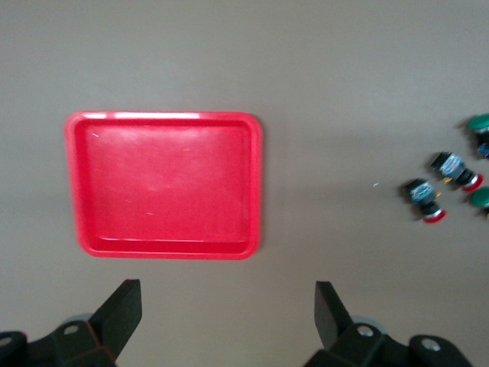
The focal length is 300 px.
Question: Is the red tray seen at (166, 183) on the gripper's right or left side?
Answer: left

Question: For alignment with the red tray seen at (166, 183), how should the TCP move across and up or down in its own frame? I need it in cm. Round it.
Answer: 14 left, then 4 up

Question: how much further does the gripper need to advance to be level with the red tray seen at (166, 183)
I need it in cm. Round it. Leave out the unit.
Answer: 39

